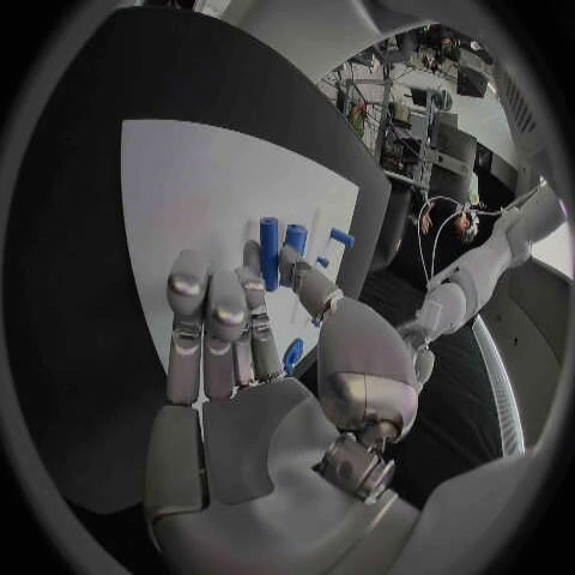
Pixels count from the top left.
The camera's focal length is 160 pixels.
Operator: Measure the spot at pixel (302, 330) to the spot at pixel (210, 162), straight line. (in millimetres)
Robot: 305 millimetres.
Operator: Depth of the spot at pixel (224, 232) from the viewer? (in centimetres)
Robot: 13.4 centimetres.
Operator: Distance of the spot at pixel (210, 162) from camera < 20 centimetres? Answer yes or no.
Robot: Yes.
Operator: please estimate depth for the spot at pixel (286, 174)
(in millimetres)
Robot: 155 millimetres.
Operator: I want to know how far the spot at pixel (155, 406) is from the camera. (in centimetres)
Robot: 13.8 centimetres.
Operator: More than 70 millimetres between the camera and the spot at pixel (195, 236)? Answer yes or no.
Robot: Yes.
